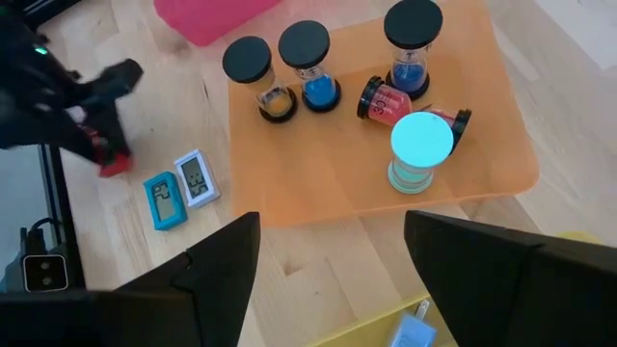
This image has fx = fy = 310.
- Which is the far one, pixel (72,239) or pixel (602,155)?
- Pixel (72,239)
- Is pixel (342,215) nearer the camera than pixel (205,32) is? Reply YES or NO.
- YES
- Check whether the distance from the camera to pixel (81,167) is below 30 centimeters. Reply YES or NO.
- NO
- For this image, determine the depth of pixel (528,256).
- Approx. 5.8 centimeters
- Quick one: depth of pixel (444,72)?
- Approx. 34.2 centimeters
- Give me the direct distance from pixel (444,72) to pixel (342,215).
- Approx. 19.3 centimeters
